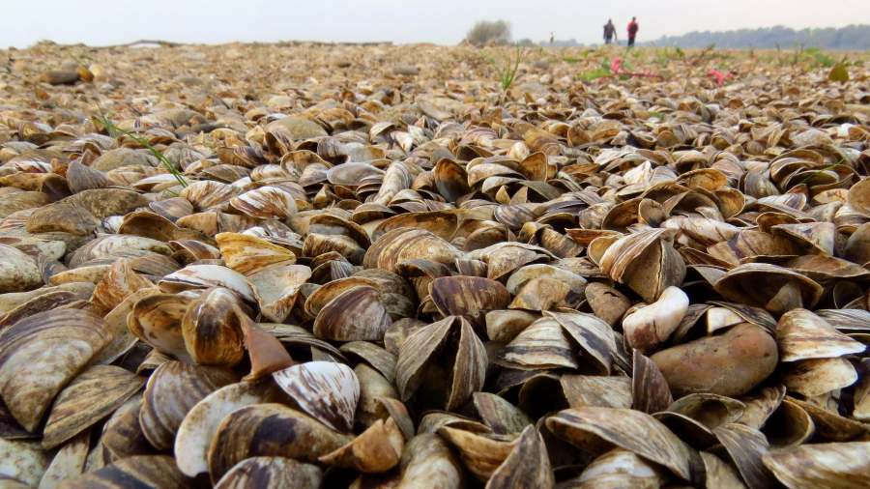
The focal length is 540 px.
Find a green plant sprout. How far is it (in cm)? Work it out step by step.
Pixel: (151, 149)
Edges: (95, 117), (187, 183)
Apparent size = √((187 - 95)² + (183 - 117)²) = 113 px
Actual size ≈ 6.5 cm
Depth = focal length × actual size / apparent size = 540 × 6.5 / 113 = 31.1 cm
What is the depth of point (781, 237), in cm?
20.5
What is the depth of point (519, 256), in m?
0.21
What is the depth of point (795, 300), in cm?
18.3
